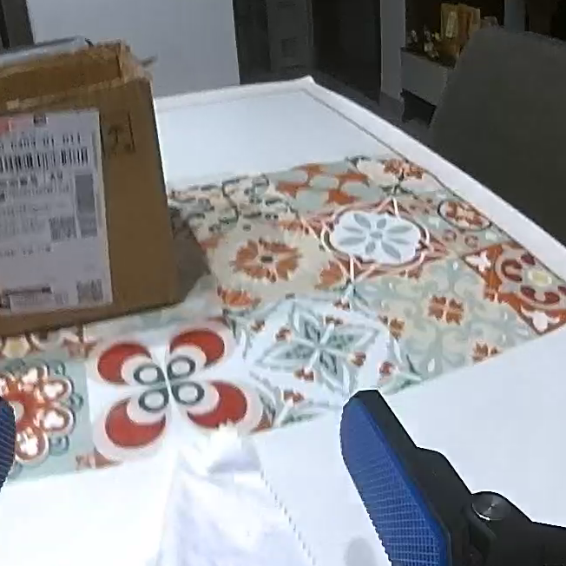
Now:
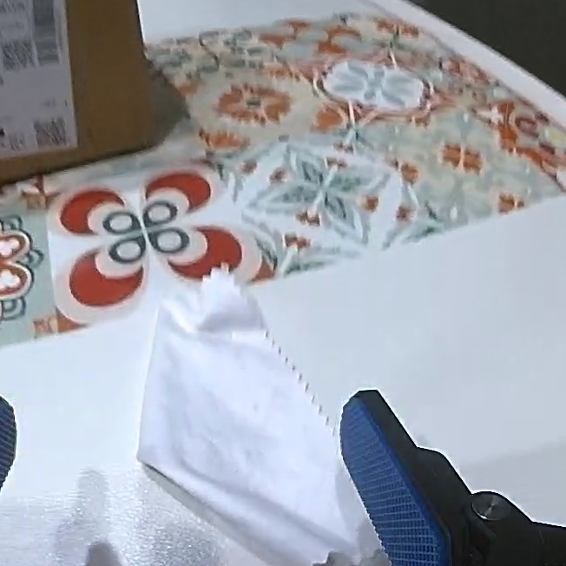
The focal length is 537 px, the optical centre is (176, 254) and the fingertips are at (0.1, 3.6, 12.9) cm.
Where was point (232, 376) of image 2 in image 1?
[232, 510]
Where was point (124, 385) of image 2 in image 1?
[146, 514]
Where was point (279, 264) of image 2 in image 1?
[277, 416]
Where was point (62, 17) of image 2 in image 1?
[100, 198]
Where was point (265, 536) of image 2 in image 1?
out of view
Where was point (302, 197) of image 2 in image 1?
[301, 354]
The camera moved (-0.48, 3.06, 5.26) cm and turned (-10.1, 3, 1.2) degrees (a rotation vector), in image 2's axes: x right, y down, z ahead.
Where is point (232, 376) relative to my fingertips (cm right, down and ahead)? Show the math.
In image 1: (232, 510)
Lens distortion: too large to triangulate
Depth by eye ~ 18.4 cm
Right of the camera = (x - centre x) * depth / focal length = (232 - 176) * 18.4 / 537 = 1.9 cm
Down from the camera = (y - centre y) * depth / focal length = (376 - 254) * 18.4 / 537 = 4.2 cm
From the fingertips = (right, down, depth) - fingertips = (1.9, 4.2, 18.4) - (0.1, 3.6, 12.9) = (1.8, 0.6, 5.5) cm
Is that point where the fingertips would close? no
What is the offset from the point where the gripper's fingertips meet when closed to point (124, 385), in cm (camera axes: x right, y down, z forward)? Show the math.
In image 1: (146, 514)
Lens distortion: too large to triangulate
Depth by eye ~ 18.8 cm
Right of the camera = (x - centre x) * depth / focal length = (124 - 176) * 18.8 / 537 = -1.8 cm
Down from the camera = (y - centre y) * depth / focal length = (385 - 254) * 18.8 / 537 = 4.6 cm
From the fingertips = (right, down, depth) - fingertips = (-1.8, 4.6, 18.8) - (0.1, 3.6, 12.9) = (-1.9, 1.0, 5.9) cm
Is that point where the fingertips would close? no
